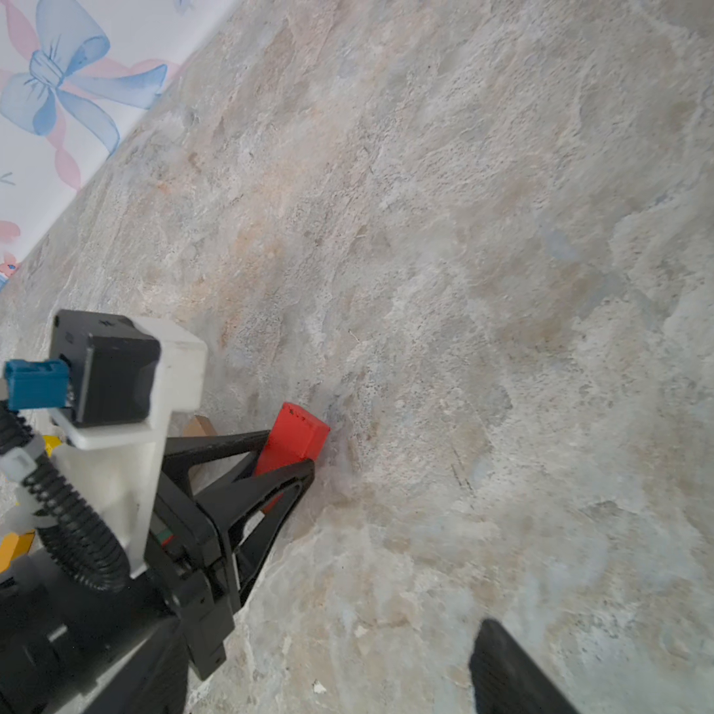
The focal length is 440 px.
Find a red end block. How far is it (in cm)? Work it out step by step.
Pixel: (298, 435)
Endpoints: (269, 436), (316, 458)
Span in the image = sqrt((316 - 269)^2 + (458 - 436)^2) = 52 px
True span ≈ 3.2 cm
Distance = focal length * true span / span in the image = 440 * 3.2 / 52 = 27.1 cm
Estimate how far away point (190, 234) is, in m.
0.40
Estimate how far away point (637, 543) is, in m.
0.19
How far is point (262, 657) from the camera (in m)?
0.28
